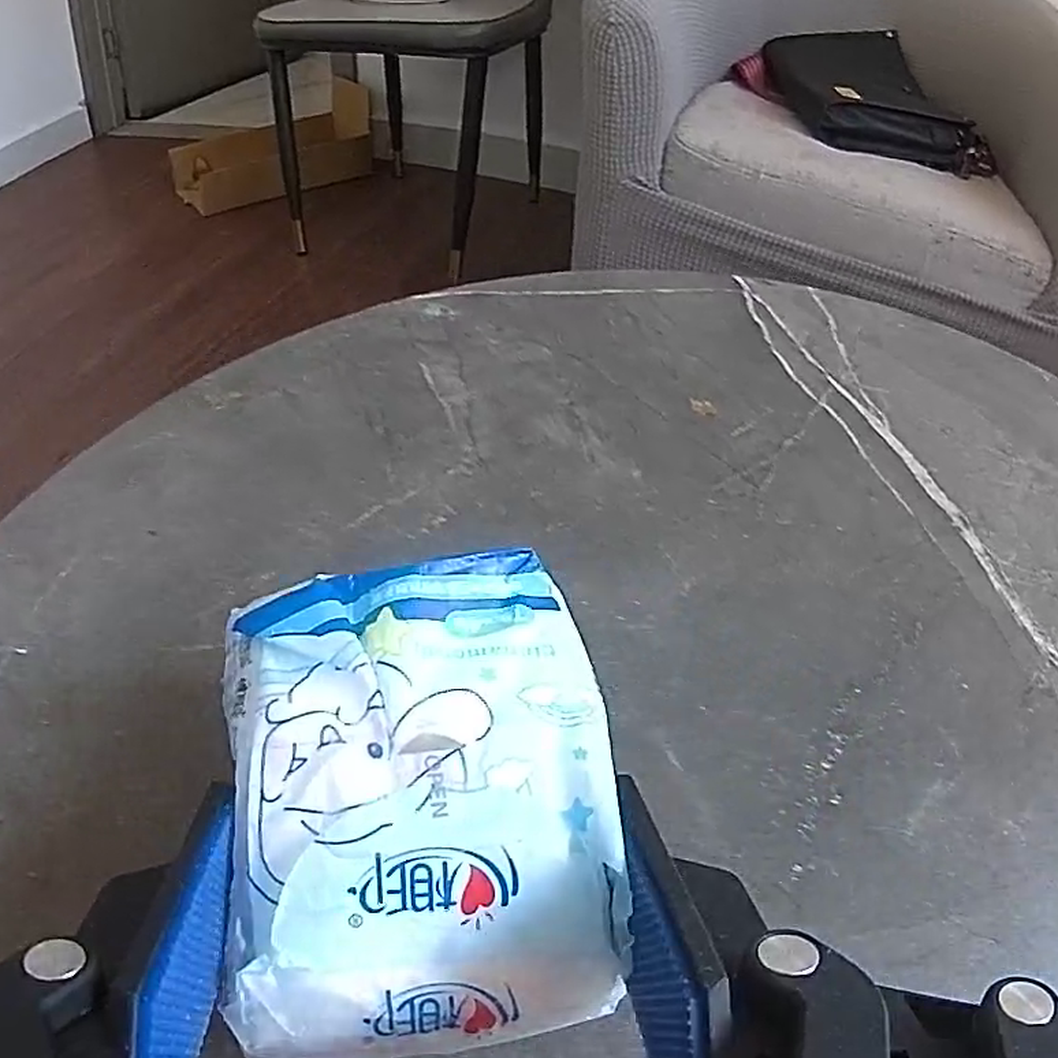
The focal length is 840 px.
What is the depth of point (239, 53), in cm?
220.6
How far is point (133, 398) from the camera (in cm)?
110.8
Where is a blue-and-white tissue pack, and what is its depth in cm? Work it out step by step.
Location: (432, 842)
Edges: (237, 830), (615, 783)
Size in pixels = sqrt((615 - 237)**2 + (830 - 783)**2) = 381 px
Actual size ~ 5.1 cm
Distance = focal length * actual size / size in pixels = 840 * 5.1 / 381 = 11.2 cm
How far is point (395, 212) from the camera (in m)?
1.49
